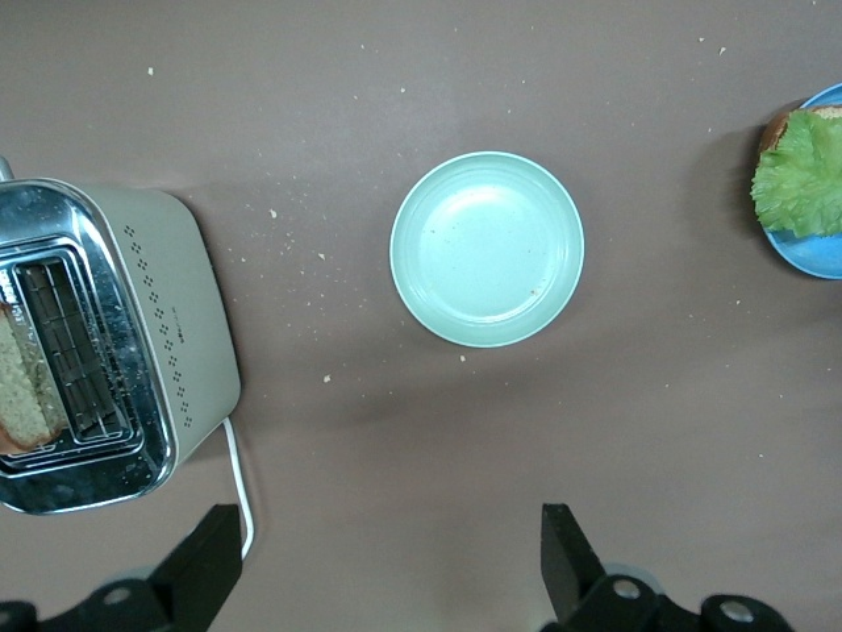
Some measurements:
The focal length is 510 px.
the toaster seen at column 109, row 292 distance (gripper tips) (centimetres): 30.2
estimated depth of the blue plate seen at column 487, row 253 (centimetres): 53.9
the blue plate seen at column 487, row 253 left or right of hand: right
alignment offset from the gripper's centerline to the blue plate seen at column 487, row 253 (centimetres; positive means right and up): 7.5, 10.1
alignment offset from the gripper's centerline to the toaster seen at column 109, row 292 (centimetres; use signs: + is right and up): -21.4, 6.5
